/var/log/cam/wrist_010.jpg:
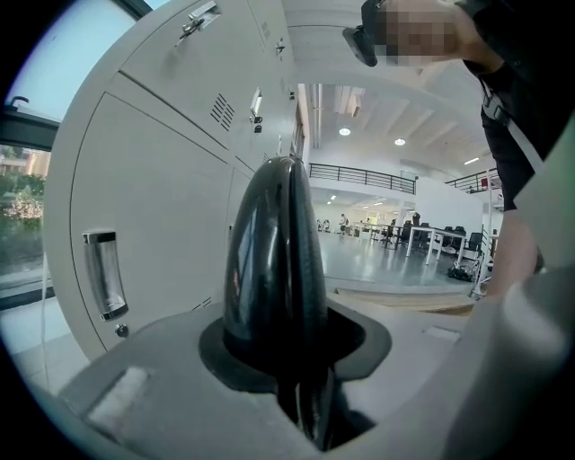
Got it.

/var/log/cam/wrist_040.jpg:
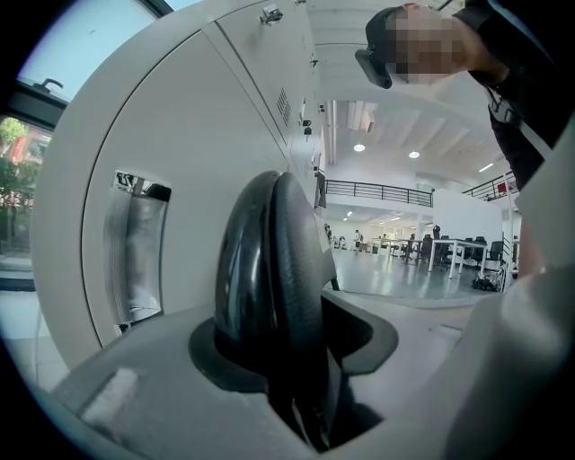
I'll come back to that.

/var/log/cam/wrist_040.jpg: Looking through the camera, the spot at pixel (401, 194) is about 564.1 centimeters away.
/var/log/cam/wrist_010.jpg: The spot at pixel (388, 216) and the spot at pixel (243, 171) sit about 768.2 centimeters from each other.
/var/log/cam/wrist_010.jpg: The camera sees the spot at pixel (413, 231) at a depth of 254.2 centimeters.
